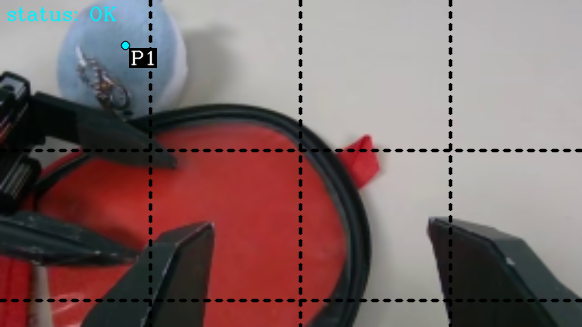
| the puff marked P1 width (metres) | 0.069 |
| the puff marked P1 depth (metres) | 0.211 |
